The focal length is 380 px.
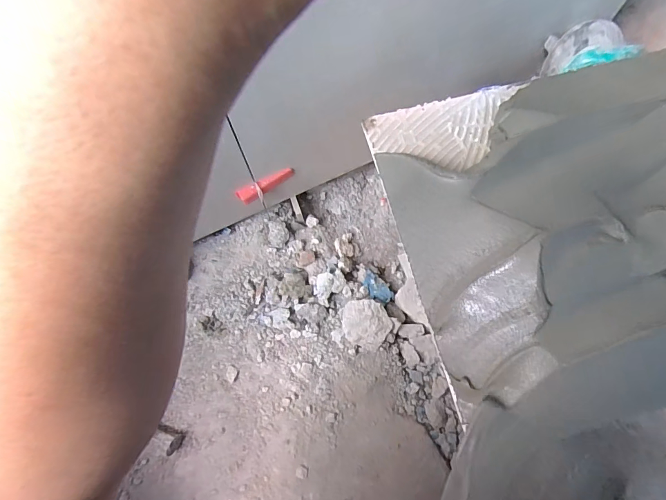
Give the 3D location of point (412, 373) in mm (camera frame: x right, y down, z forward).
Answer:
(118, 184, 572)

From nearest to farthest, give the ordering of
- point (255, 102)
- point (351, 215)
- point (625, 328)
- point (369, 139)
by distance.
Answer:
point (625, 328), point (369, 139), point (255, 102), point (351, 215)

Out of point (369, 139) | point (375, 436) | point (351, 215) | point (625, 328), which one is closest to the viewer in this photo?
point (625, 328)

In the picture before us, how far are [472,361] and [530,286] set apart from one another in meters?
0.082

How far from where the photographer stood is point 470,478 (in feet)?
0.970

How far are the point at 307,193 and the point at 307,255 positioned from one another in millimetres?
115

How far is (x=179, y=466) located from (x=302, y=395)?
0.616 feet

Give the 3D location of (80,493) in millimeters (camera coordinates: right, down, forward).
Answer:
(-84, 81, 128)

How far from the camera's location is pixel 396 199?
0.393 m

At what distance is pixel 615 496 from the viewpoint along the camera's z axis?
33.8 centimetres

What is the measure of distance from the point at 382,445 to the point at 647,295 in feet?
1.206

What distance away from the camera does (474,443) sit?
302 mm

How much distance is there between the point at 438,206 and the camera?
1.216 feet

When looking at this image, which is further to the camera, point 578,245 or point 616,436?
point 616,436

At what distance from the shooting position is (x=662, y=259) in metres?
0.332

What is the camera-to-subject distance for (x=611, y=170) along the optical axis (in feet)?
1.176

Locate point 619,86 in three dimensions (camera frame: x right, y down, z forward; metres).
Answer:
(0.299, -0.170, 0.401)

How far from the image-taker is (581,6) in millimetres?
526

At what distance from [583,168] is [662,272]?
0.112 meters

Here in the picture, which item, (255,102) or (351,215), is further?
(351,215)

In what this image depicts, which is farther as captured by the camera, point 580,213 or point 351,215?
point 351,215

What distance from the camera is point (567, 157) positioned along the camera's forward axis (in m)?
0.358

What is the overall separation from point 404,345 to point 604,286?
30.1cm
